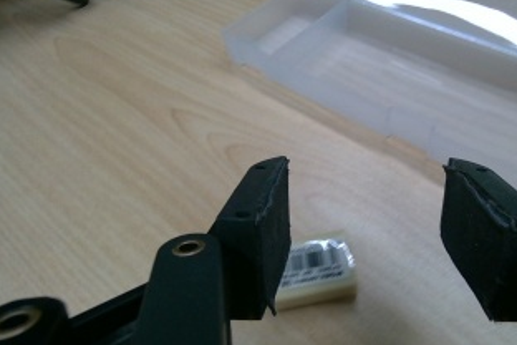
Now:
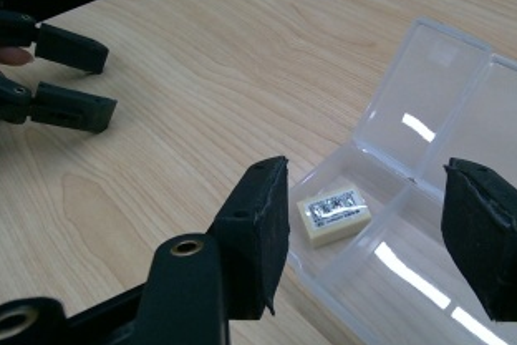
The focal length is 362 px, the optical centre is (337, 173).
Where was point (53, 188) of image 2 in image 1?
[48, 46]
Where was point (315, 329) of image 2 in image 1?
[276, 99]
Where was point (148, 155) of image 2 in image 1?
[128, 20]
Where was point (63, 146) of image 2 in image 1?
[51, 21]
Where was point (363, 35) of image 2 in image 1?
out of view
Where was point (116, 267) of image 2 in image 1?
[112, 84]
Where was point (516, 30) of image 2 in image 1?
out of view
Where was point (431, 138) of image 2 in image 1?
out of view
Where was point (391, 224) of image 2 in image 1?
[334, 39]
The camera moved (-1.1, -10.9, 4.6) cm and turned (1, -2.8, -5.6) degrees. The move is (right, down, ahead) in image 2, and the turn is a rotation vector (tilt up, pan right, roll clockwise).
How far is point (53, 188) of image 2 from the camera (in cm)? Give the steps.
Match in image 1: (48, 46)
Lens distortion: small
Corrected for the turn = (48, 46) rotated by (-1, 2.8, 5.6) degrees = (90, 32)
Disparity in y = 32 - 188 = -156 px
Pixels from centre = 32 - 173 = -141 px
Depth = (focal length * move down - pixels from centre * move ahead) / disparity = (362 * (-10.9) - (-141) * 4.6) / (-156) = (-3945.8 - (-648.6)) / (-156) = -3297.2 / (-156) = 21.1 cm
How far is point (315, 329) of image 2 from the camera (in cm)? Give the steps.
Match in image 1: (276, 99)
Lens distortion: small
Corrected for the turn = (276, 99) rotated by (-1, 2.8, 5.6) degrees = (301, 101)
Disparity in y = 101 - 329 = -228 px
Pixels from centre = 101 - 173 = -72 px
Depth = (focal length * move down - pixels from centre * move ahead) / disparity = (362 * (-10.9) - (-72) * 4.6) / (-228) = (-3945.8 - (-331.2)) / (-228) = -3614.6 / (-228) = 15.9 cm
